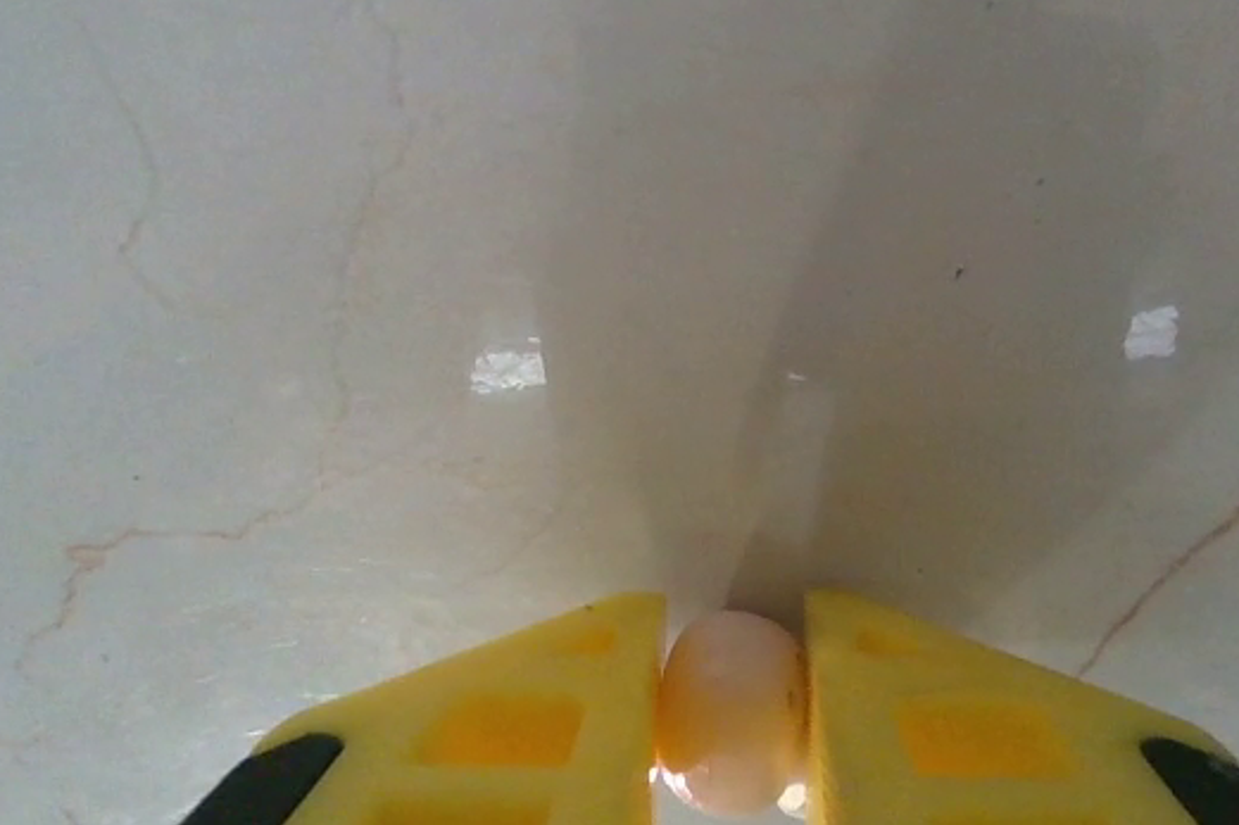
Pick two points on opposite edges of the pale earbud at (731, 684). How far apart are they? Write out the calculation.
Real size ~ 1.8 cm
Endpoints: (731, 612), (731, 814)
Apparent size = 814 - 612 = 202 px
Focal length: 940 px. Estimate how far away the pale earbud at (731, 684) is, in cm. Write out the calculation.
Distance from the camera = focal length * real size / apparent size = 940 * 1.8 / 202 = 8.4 cm
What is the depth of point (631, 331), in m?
0.079
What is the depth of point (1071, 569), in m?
0.086
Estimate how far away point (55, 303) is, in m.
0.086
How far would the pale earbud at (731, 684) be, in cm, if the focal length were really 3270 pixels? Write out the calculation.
Distance from the camera = focal length * real size / apparent size = 3270 * 1.8 / 202 = 29.1 cm
